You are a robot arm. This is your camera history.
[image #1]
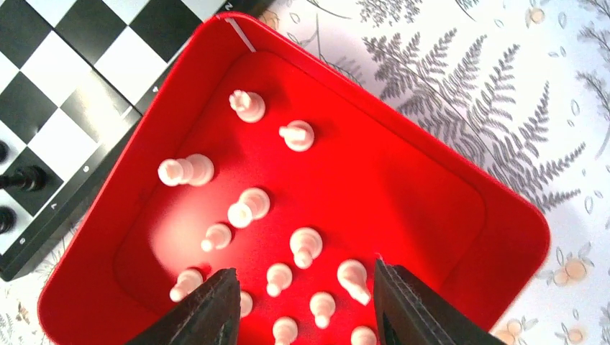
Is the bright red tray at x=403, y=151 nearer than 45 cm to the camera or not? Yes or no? Yes.
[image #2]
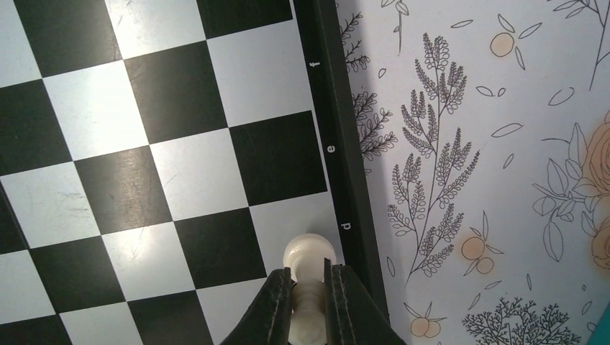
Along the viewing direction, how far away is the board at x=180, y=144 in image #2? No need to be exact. 12 cm.
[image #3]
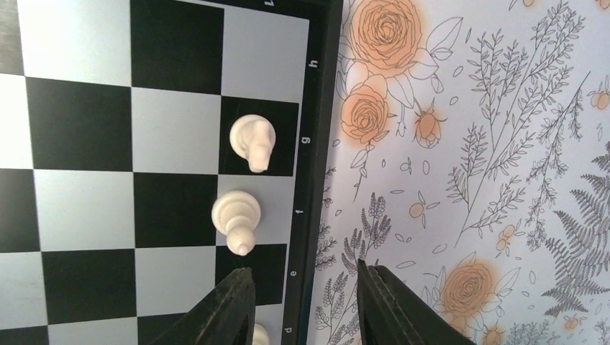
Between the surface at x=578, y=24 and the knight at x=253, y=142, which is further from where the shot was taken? The surface at x=578, y=24.
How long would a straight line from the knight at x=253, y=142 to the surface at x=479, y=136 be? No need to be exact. 14 cm.
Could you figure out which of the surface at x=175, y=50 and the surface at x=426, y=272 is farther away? The surface at x=426, y=272.
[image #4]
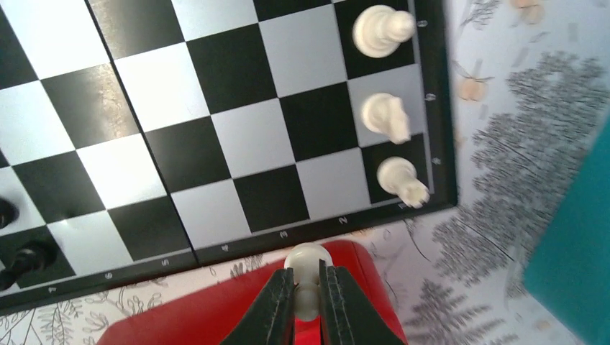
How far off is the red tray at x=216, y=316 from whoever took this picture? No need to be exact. 16 cm.
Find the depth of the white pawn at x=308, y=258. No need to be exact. 10 cm.
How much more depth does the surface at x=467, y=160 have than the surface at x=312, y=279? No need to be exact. 8 cm.
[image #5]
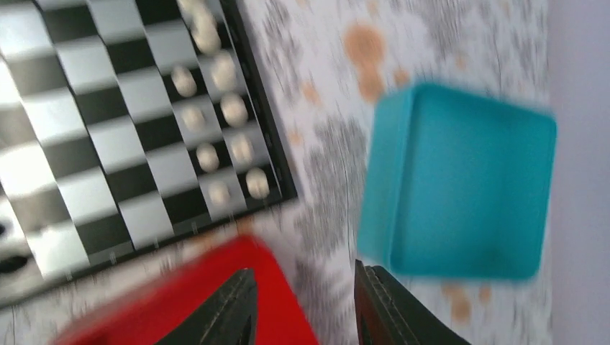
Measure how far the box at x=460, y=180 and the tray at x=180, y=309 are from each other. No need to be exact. 32 cm.
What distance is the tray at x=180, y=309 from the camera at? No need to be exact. 27 cm.
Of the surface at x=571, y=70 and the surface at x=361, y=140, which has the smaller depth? The surface at x=361, y=140.
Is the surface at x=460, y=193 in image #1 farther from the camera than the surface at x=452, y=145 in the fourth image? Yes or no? Yes.
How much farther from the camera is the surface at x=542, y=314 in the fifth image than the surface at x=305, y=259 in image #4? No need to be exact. 30 cm.
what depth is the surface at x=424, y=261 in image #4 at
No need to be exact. 19 cm.
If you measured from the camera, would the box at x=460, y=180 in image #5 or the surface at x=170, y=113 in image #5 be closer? The surface at x=170, y=113 in image #5.
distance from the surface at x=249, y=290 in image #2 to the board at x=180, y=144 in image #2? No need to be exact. 7 cm.
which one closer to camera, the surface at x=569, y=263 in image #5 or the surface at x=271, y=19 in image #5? The surface at x=271, y=19 in image #5.
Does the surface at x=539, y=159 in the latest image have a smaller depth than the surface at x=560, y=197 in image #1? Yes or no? No.
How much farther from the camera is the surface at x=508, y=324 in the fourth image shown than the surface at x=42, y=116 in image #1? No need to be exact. 3 cm.
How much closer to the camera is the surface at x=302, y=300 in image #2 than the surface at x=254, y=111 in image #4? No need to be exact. 5 cm.
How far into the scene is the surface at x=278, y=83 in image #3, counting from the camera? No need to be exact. 13 cm.
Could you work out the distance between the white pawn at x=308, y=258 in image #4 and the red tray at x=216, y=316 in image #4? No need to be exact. 9 cm.
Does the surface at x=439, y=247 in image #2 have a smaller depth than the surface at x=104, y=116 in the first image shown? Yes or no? Yes.
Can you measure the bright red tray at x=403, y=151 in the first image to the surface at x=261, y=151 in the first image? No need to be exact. 9 cm.
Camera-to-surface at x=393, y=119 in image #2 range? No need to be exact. 13 cm.
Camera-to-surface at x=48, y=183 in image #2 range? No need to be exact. 12 cm.
